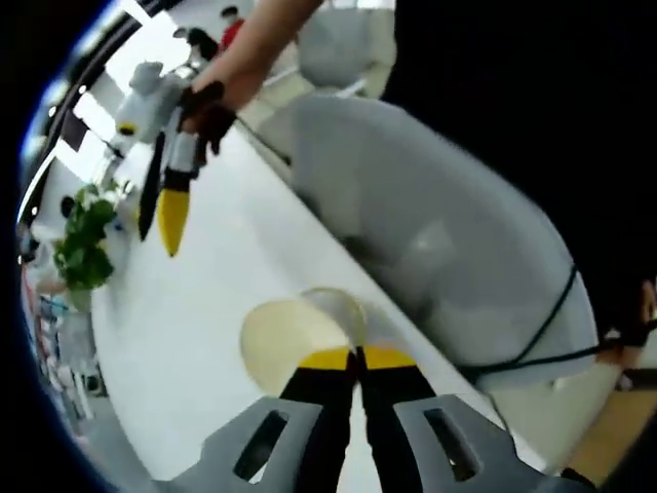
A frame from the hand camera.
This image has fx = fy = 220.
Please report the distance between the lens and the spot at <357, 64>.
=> ~84 centimetres
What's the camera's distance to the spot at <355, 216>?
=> ~28 centimetres
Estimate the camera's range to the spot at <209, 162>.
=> ~43 centimetres
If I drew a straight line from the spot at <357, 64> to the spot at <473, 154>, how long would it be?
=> ~114 centimetres
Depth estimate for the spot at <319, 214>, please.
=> ~33 centimetres
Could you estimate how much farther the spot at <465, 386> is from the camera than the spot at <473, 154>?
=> ~6 centimetres
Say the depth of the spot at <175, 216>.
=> ~12 centimetres
